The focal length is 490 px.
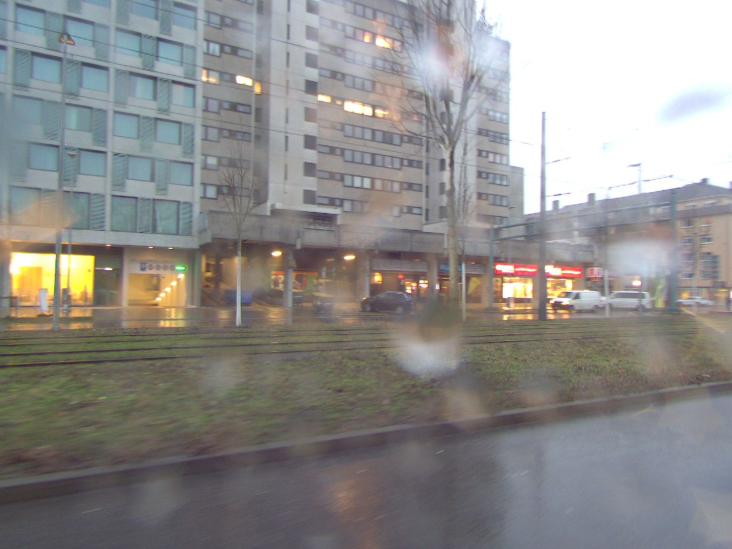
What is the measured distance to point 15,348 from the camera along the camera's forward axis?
873cm

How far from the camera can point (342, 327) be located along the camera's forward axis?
14879 millimetres

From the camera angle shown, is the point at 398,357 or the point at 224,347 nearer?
the point at 398,357

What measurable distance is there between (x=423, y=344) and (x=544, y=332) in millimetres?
5433

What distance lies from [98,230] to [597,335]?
31.0 m

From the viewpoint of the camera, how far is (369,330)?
43.8ft

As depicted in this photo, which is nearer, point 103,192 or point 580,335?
point 580,335

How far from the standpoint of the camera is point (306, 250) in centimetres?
4646

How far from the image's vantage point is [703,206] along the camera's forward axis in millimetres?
80591

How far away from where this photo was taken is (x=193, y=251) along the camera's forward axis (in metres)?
37.5

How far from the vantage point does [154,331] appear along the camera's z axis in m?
12.3

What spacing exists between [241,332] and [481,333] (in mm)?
6351

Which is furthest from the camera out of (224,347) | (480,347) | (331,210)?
(331,210)

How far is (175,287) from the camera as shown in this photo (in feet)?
136

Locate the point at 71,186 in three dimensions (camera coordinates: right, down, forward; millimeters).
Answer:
(-19500, -5623, 31733)

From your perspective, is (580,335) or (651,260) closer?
(580,335)

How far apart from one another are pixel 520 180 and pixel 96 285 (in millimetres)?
65637

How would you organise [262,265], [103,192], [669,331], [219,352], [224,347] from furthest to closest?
[262,265], [103,192], [669,331], [224,347], [219,352]

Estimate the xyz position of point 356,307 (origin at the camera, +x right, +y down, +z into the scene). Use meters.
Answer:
(-0.75, 2.28, 35.58)

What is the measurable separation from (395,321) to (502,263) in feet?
120

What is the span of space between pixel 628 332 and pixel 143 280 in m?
49.6

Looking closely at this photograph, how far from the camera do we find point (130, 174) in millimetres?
33678

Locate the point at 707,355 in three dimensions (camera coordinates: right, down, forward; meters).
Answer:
(6.95, 1.59, 10.25)
